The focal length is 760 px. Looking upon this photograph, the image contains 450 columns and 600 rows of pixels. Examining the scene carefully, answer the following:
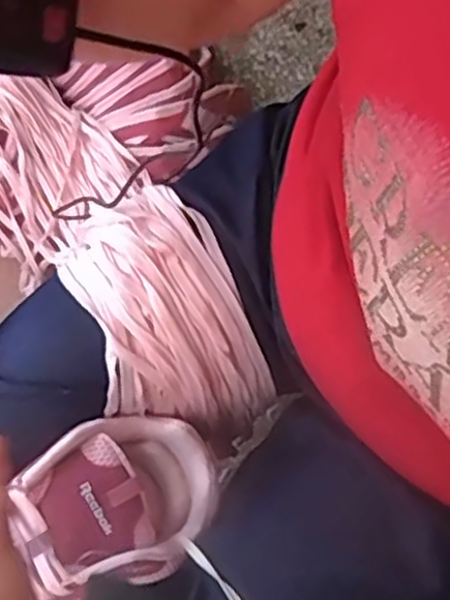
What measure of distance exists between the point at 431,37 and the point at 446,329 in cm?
9.2

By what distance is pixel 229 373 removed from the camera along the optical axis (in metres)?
0.512

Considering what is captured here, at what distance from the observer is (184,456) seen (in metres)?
0.497

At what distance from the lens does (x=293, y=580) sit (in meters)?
0.461

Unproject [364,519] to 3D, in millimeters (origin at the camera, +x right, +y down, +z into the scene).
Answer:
(85, 137, 473)

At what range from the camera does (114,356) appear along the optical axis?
1.612 feet

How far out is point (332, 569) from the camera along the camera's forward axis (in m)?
0.460

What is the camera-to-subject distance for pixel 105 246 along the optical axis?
1.691ft

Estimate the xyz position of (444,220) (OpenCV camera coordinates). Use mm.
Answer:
(68, -24, 244)

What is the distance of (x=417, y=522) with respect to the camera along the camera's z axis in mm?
466

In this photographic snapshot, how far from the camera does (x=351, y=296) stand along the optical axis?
1.249 feet

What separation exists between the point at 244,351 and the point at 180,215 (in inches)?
3.96

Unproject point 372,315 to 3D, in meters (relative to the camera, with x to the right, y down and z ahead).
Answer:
(0.058, 0.007, 0.308)

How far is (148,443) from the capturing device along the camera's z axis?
52.2 cm

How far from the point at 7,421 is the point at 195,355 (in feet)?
0.430
